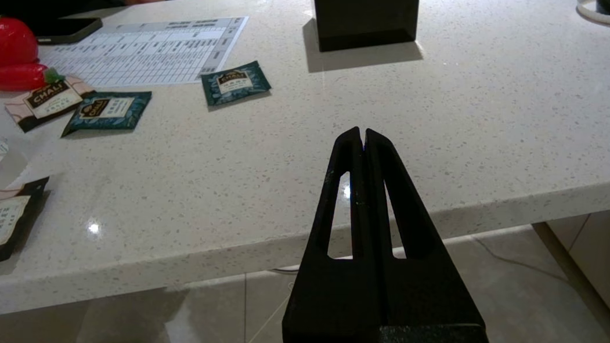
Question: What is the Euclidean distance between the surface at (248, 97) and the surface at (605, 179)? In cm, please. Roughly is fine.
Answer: around 36cm

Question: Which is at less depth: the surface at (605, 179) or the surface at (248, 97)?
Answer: the surface at (605, 179)

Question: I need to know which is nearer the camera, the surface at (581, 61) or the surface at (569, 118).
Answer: the surface at (569, 118)

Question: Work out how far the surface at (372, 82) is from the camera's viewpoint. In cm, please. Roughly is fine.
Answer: around 44cm

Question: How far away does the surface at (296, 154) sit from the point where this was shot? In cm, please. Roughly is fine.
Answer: around 36cm

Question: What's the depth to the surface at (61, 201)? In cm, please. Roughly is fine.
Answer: around 35cm

